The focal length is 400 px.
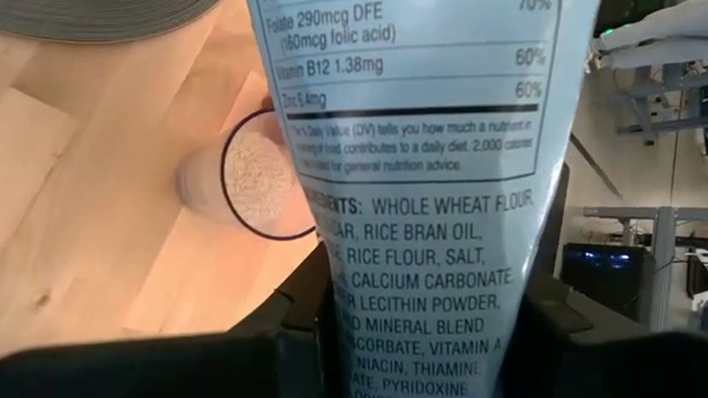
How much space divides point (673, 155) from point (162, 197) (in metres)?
4.60

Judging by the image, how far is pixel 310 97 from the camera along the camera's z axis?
61 millimetres

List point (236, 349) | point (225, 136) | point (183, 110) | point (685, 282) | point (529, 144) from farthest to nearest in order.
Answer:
1. point (685, 282)
2. point (183, 110)
3. point (225, 136)
4. point (529, 144)
5. point (236, 349)

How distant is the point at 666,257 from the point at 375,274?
9.619ft

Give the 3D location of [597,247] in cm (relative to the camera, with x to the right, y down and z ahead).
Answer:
(151.1, 30.2, 237.0)

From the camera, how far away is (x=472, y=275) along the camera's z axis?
0.211ft

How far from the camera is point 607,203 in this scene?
2.84 m

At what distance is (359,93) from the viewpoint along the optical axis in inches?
2.31

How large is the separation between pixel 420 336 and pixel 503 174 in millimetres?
30

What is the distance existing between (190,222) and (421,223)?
0.34 metres

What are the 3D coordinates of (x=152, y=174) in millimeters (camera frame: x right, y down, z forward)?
(-171, -21, 340)

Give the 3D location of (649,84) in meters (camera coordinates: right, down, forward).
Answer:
(2.217, -0.858, 2.852)

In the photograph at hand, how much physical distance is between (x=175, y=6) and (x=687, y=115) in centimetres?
356.3

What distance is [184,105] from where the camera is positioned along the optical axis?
0.36 metres

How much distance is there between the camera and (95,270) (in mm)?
314

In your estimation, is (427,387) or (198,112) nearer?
(427,387)

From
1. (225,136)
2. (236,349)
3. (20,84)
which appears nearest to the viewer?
(236,349)

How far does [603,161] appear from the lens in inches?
110.91

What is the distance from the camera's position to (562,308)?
0.211 ft

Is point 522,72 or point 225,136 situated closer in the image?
point 522,72

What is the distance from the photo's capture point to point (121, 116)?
32.6 centimetres

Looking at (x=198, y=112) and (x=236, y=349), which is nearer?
(x=236, y=349)

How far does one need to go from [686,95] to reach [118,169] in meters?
3.62
